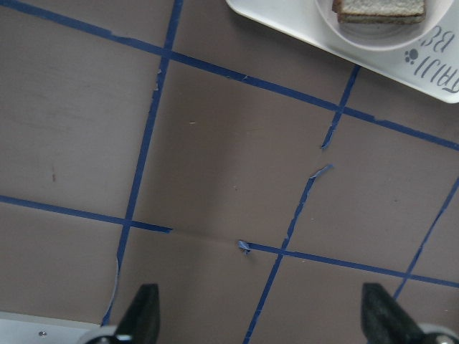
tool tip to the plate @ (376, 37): 15.5 inches.
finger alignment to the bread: 4.9 inches right, 8.5 inches up.
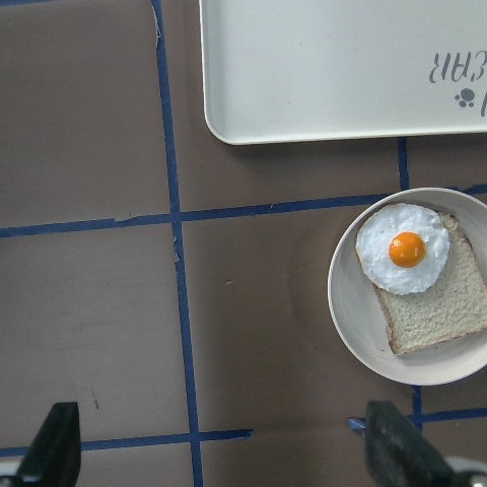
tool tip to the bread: 16.1 inches.
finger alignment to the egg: 7.9 inches right, 1.1 inches up.
